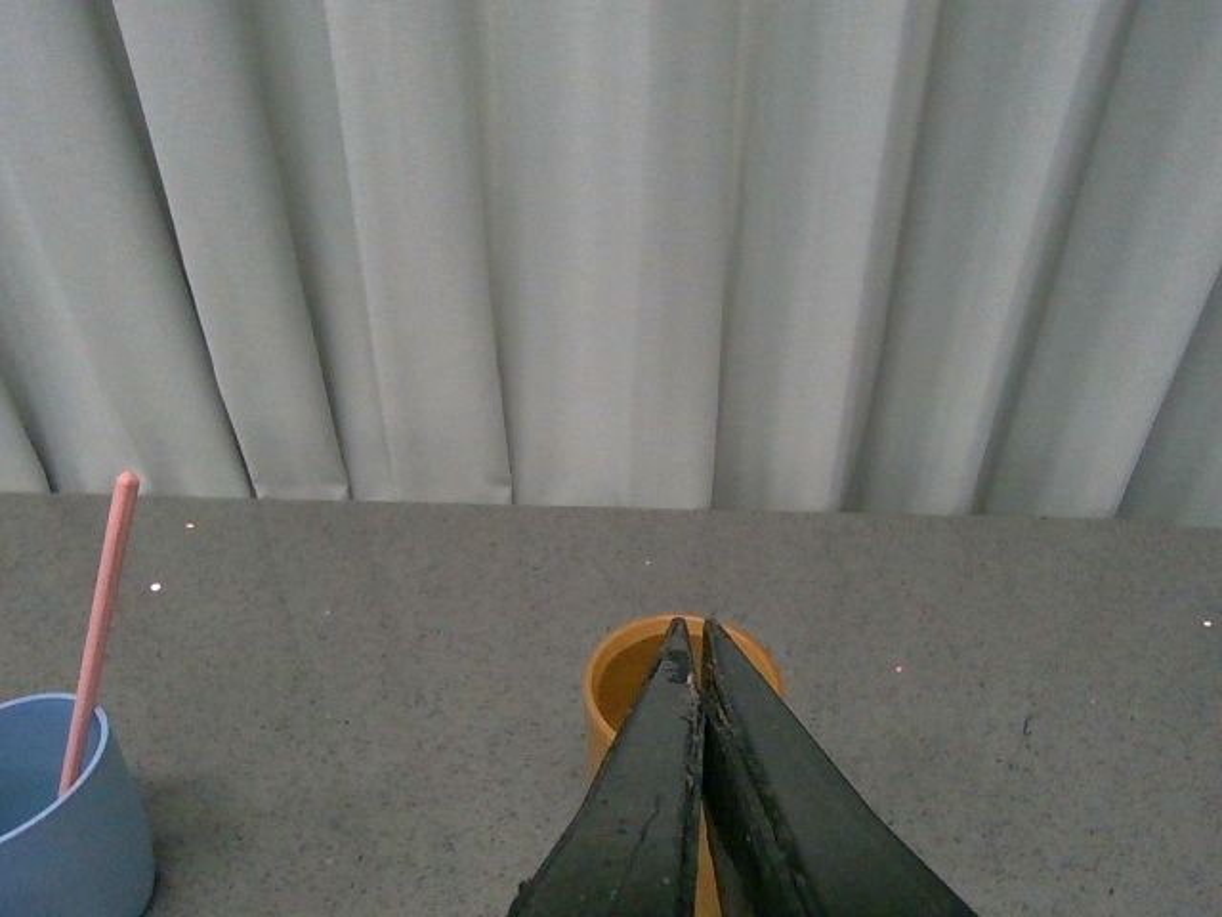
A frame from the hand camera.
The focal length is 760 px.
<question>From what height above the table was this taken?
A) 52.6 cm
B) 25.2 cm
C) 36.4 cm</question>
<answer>C</answer>
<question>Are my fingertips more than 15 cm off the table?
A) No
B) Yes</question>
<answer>B</answer>
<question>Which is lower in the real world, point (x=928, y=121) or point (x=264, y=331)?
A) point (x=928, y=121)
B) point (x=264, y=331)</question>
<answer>B</answer>
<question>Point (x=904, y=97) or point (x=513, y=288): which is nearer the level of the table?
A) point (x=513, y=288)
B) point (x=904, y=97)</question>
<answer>A</answer>
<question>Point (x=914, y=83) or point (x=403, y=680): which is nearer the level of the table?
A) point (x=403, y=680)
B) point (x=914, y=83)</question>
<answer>A</answer>
